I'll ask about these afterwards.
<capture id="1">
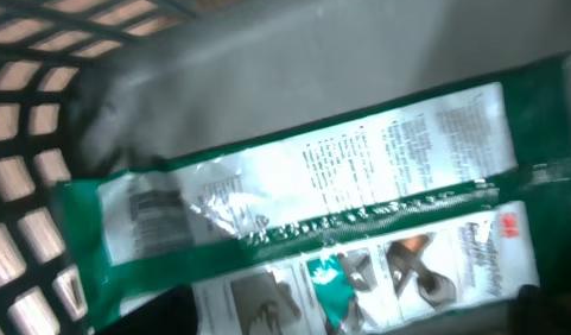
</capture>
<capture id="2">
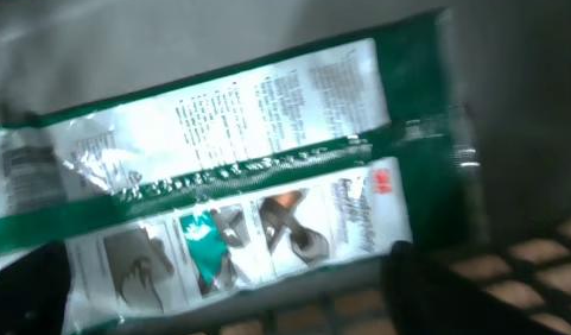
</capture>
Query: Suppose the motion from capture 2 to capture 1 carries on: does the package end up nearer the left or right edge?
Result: right
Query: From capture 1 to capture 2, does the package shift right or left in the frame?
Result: left
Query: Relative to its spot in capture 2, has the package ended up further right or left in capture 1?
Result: right
